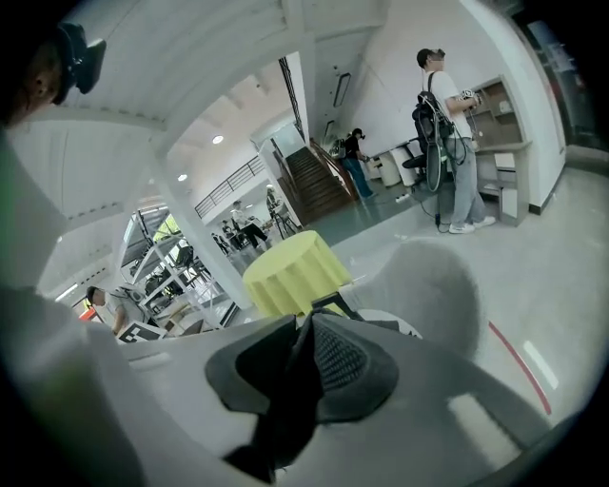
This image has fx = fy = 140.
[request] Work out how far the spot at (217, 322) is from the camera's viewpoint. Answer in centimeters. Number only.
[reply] 153.2
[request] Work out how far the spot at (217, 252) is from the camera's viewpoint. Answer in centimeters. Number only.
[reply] 181.4
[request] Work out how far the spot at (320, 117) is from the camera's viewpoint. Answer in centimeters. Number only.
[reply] 339.9
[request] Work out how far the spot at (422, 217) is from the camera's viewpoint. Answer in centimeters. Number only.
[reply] 145.5
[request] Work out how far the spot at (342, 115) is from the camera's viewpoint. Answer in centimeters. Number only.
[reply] 365.8
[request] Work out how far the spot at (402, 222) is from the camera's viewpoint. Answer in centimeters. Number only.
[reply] 150.4
